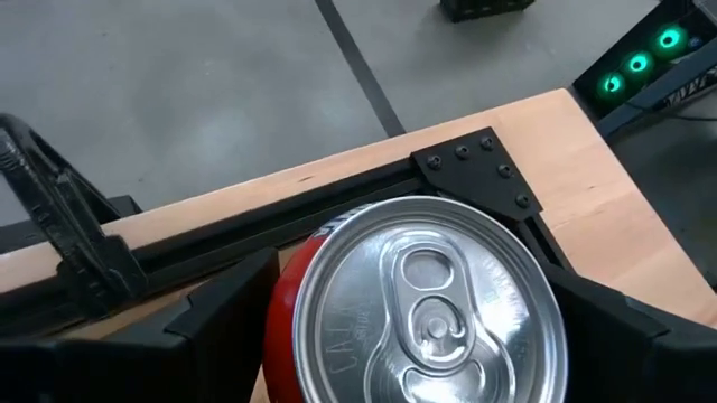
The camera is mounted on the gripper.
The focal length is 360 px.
Question: Is the fingertip distance to the red can seen at column 415, row 302 shorter than 8 centimeters? True or false?
Answer: True.

